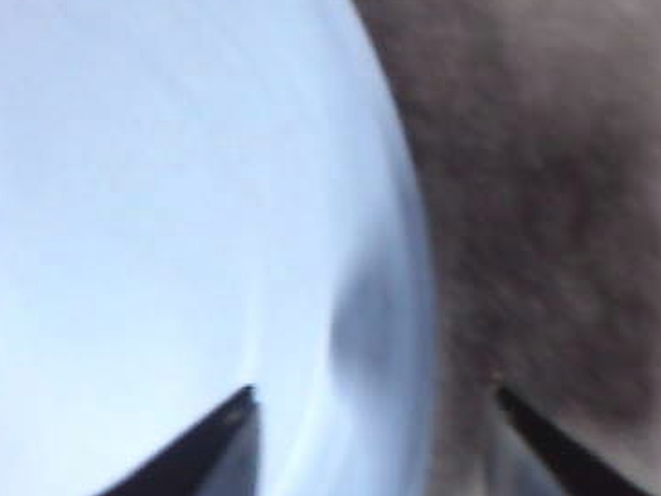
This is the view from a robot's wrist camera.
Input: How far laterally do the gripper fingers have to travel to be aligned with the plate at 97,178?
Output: 5 centimeters to the left or so.
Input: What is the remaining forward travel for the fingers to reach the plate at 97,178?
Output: 4 centimeters in the pointing direction.
